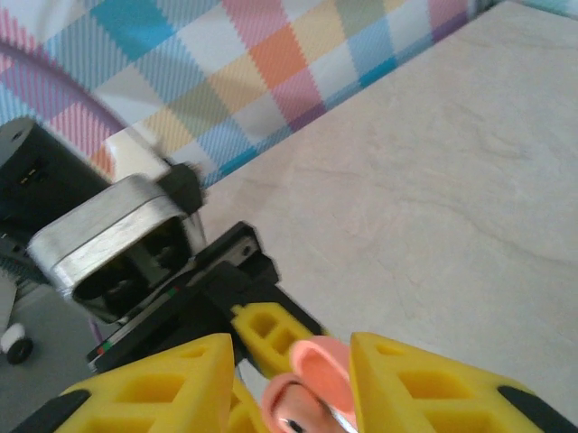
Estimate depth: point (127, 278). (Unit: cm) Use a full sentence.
Point (127, 278) appears at a camera distance of 11.7 cm.

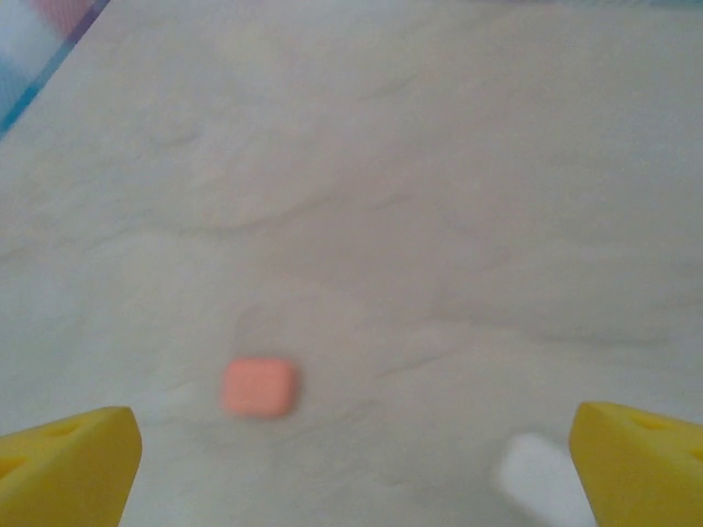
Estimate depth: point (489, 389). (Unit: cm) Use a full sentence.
Point (489, 389) appears at a camera distance of 30.0 cm.

